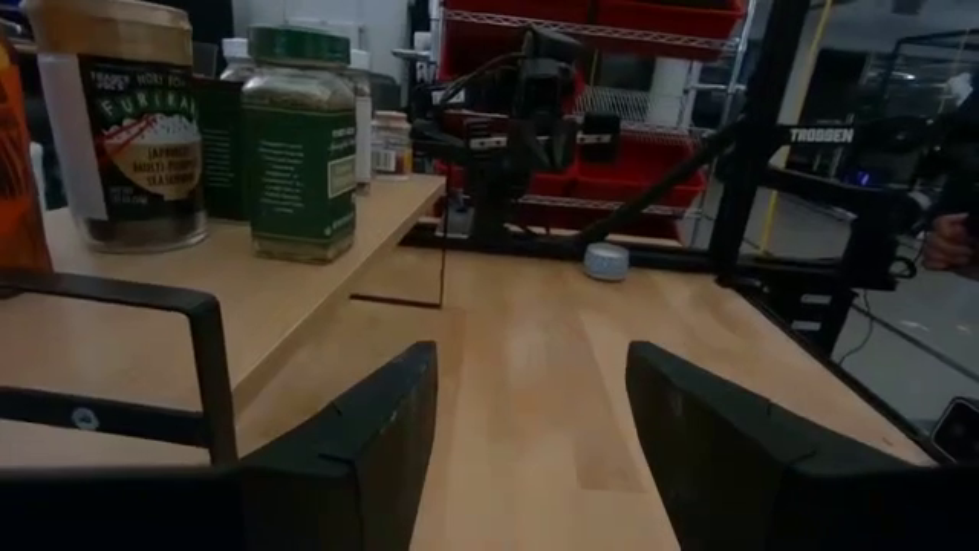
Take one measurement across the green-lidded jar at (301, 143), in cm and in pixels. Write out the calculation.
Real size ≈ 5.0 cm
Edge pixels: (247, 143), (355, 143)
Size in the image = 355 − 247 = 108 px
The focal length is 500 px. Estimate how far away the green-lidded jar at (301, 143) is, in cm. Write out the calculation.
Distance from the camera = focal length × real size ÷ size in the image = 500 × 5.0 ÷ 108 = 23.1 cm
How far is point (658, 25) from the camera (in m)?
1.811
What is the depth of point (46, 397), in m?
0.138
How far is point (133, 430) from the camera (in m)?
0.139
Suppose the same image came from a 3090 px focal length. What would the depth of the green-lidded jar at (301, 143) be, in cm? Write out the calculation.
Distance from the camera = focal length × real size ÷ size in the image = 3090 × 5.0 ÷ 108 = 143.1 cm
